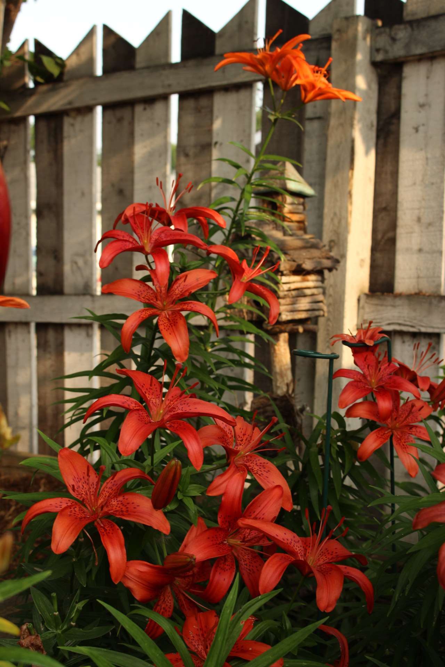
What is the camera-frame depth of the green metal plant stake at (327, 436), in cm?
72.2
